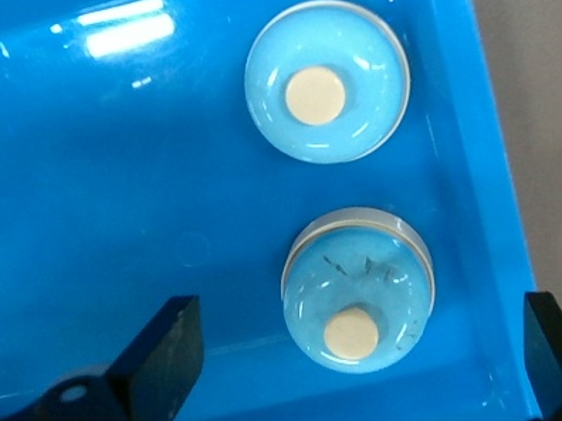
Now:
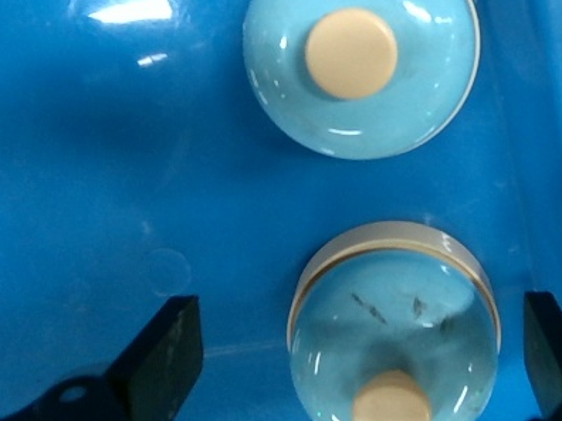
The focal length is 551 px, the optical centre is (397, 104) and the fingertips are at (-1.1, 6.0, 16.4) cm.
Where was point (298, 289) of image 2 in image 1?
[289, 256]
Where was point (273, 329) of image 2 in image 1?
[271, 287]
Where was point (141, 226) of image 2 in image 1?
[171, 216]
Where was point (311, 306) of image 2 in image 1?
[296, 268]
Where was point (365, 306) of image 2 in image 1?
[333, 264]
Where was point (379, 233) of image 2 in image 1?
[344, 215]
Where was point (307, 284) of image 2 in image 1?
[294, 252]
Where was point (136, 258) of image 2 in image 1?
[169, 240]
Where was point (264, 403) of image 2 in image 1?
[267, 347]
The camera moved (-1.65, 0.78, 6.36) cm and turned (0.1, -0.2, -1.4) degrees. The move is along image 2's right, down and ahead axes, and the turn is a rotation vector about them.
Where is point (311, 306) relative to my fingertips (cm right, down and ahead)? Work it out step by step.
In image 1: (296, 268)
Lens distortion: small
Without the rotation = (296, 268) rotated by (-0.1, 0.2, 1.4) degrees = (294, 266)
Disparity in y = 266 - 306 = -40 px
Pixels from centre = 266 - 104 = 162 px
Depth = (focal length * move down - pixels from centre * move ahead) / disparity = (551 * 0.78 - 162 * 6.36) / (-40) = (429.78 - 1030.32) / (-40) = -600.54 / (-40) = 15.0 cm
Right of the camera = (x - centre x) * depth / focal length = (311 - 397) * 15.0 / 551 = -2.3 cm
Down from the camera = (y - centre y) * depth / focal length = (306 - 104) * 15.0 / 551 = 5.5 cm
Offset = (right, down, depth) - fingertips = (-2.3, 5.5, 15.0) - (-1.1, 6.0, 16.4) = (-1.2, -0.5, -1.4) cm
Between the fingers? yes
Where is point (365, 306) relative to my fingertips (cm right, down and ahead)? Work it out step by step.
In image 1: (333, 264)
Lens distortion: small
Without the rotation = (333, 264) rotated by (-0.1, 0.2, 1.4) degrees = (331, 263)
Disparity in y = 263 - 306 = -43 px
Pixels from centre = 263 - 104 = 159 px
Depth = (focal length * move down - pixels from centre * move ahead) / disparity = (551 * 0.78 - 159 * 6.36) / (-43) = (429.78 - 1011.24) / (-43) = -581.46 / (-43) = 13.5 cm
Right of the camera = (x - centre x) * depth / focal length = (365 - 397) * 13.5 / 551 = -0.8 cm
Down from the camera = (y - centre y) * depth / focal length = (306 - 104) * 13.5 / 551 = 4.9 cm
Offset = (right, down, depth) - fingertips = (-0.8, 4.9, 13.5) - (-1.1, 6.0, 16.4) = (0.3, -1.1, -2.9) cm
Between the fingers? maybe
